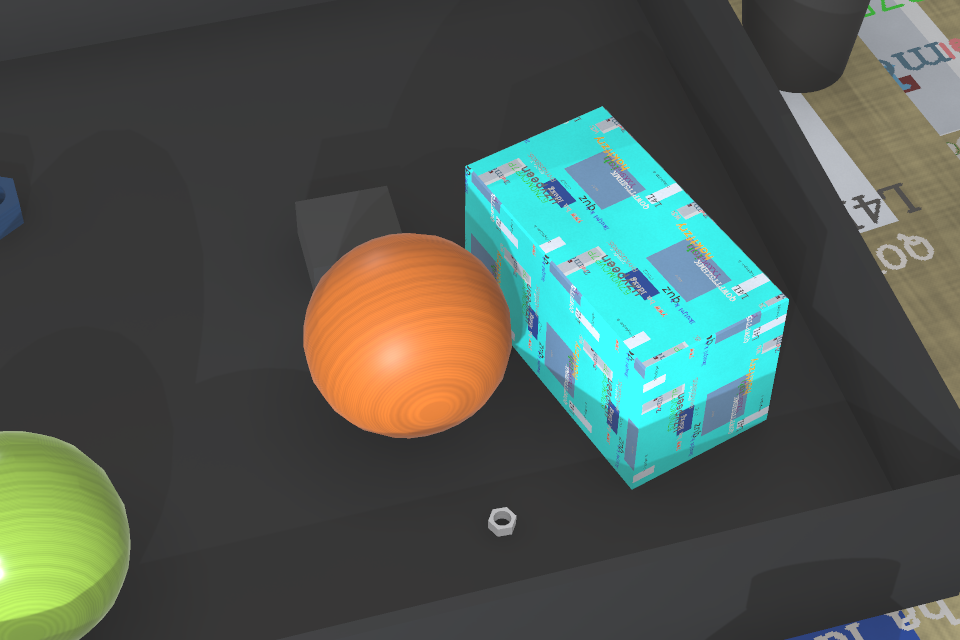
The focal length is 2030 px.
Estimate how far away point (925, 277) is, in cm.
87.4
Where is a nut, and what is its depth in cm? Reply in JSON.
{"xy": [502, 515], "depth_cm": 78.4}
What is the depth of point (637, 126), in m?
0.929
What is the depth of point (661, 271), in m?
0.770
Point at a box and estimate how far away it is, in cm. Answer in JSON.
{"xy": [625, 294], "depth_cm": 76.2}
